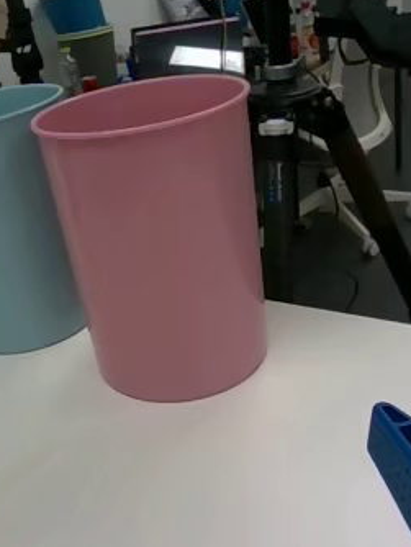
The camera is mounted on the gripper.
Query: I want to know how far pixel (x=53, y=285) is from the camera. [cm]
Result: 58.4 centimetres
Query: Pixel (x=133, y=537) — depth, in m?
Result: 0.394 metres
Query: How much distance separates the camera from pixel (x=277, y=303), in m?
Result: 0.632 metres
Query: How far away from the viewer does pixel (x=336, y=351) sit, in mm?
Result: 543 millimetres
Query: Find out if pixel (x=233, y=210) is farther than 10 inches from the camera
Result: Yes
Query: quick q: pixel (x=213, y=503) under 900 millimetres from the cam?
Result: Yes
